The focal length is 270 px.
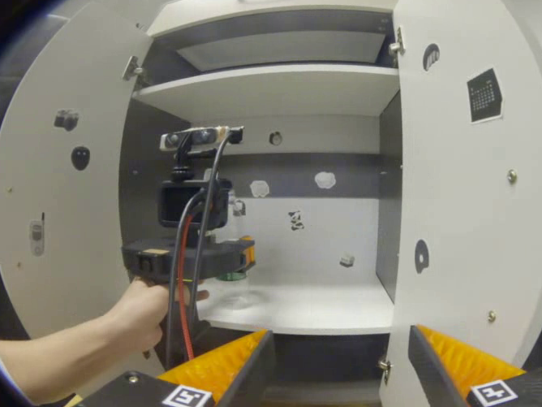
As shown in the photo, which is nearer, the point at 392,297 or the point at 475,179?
the point at 475,179

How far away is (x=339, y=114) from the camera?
60.2cm

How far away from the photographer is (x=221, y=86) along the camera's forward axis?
437 millimetres

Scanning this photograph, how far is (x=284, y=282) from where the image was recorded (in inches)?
22.61

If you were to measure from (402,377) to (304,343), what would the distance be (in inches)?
14.92

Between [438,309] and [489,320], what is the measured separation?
91mm

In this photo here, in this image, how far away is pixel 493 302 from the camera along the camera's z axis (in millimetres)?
112

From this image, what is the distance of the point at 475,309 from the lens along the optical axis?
13.3 cm

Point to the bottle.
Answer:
(234, 277)

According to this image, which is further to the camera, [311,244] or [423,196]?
[311,244]

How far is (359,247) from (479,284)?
18.80 inches

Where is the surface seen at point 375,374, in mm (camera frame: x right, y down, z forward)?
(216, 456, 447)

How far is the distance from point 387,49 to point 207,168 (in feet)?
1.761

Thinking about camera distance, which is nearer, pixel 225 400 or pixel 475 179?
pixel 225 400

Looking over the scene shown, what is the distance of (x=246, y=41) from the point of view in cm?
49.3

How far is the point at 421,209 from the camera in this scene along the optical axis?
0.263 m

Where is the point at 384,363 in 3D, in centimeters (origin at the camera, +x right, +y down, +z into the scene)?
(18.4, 32.5, 34.8)

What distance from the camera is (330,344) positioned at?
1.931 ft
